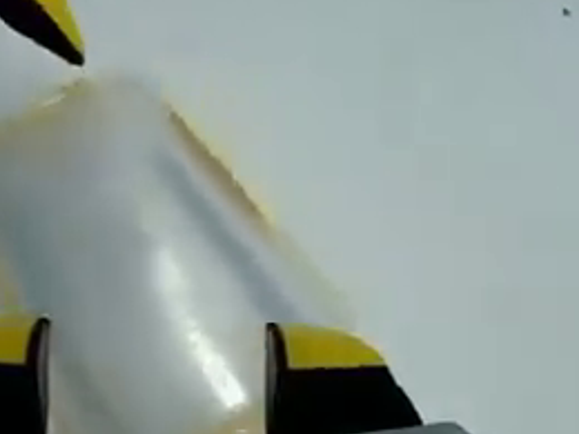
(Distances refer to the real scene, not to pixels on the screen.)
* **the spot at 141,281 to the spot at 141,58 dist:** 17 cm
* **the spot at 141,58 observed depth:** 31 cm
* **measured depth of the spot at 439,375:** 22 cm
* **the spot at 141,281 camera depth:** 24 cm
* **the spot at 522,179 camera depth:** 28 cm
* **nearest pick (the spot at 297,257, the spot at 430,148):** the spot at 297,257
